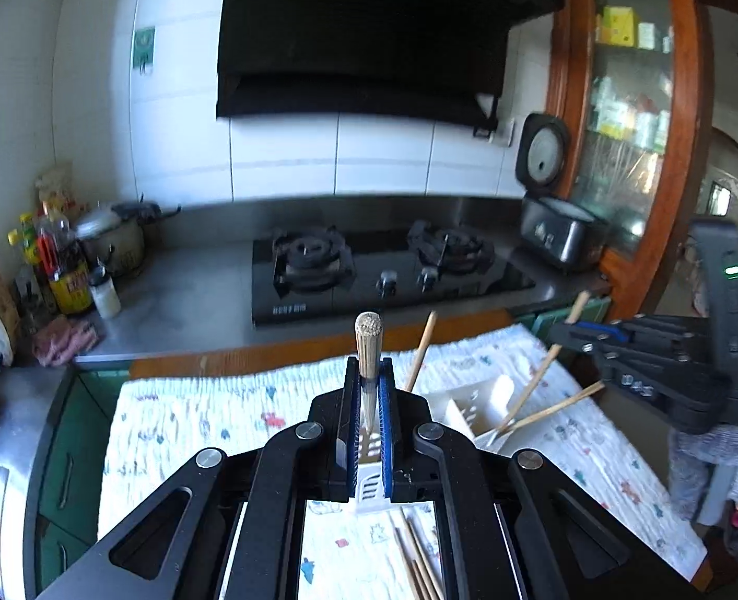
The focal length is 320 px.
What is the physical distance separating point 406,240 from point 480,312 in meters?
0.404

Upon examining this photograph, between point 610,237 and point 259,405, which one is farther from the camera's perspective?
point 610,237

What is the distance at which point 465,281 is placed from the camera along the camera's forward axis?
83.2 cm

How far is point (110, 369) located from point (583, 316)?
1.260 m

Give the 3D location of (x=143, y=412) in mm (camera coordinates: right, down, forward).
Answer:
(-351, 180, 390)

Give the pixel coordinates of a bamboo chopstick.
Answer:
(368, 337)

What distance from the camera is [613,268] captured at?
2.947 feet

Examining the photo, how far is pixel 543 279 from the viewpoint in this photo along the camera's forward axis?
2.880 ft

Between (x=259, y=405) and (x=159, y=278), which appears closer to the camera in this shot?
(x=259, y=405)

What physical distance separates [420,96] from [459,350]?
29.93 inches

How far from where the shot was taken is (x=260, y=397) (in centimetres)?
45.7

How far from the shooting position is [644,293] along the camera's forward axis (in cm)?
78.4

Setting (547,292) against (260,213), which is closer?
(547,292)

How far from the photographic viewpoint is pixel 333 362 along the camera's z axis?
52.4 cm

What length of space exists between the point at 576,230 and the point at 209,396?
3.379 feet

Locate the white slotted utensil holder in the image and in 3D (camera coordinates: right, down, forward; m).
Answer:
(472, 408), at (0.120, 0.127, 0.347)

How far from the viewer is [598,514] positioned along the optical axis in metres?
0.044

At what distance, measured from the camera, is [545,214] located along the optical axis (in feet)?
2.943

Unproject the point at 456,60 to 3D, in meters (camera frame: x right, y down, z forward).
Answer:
(0.269, -0.726, 0.759)

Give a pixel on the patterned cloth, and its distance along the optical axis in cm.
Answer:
(199, 419), 40.5 cm
